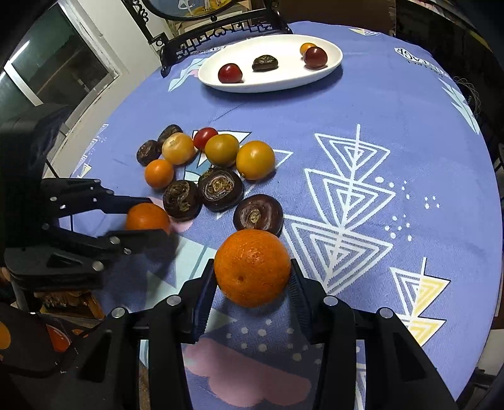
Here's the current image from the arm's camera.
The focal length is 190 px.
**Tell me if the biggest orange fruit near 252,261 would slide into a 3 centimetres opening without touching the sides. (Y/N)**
N

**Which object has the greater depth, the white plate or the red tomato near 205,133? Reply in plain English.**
the white plate

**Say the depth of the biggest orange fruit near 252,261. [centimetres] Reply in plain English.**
Roughly 9.6 centimetres.

